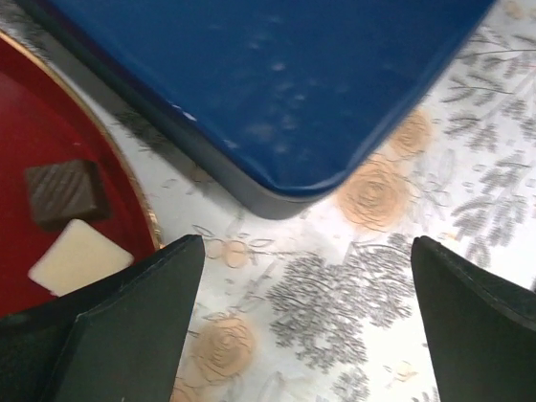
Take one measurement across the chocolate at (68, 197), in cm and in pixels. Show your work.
Physical size ≈ 2.3 cm
Edge pixels: (62, 162), (72, 219)
Apparent size = √((72 − 62)² + (219 − 162)²) = 58 px
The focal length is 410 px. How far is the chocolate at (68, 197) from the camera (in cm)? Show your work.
Distance from the camera = focal length × physical size ÷ apparent size = 410 × 2.3 ÷ 58 = 16.3 cm
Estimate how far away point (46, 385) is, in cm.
6.3
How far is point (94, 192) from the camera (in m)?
0.167
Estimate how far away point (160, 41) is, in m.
0.141
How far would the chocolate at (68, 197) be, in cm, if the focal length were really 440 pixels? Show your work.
Distance from the camera = focal length × physical size ÷ apparent size = 440 × 2.3 ÷ 58 = 17.4 cm
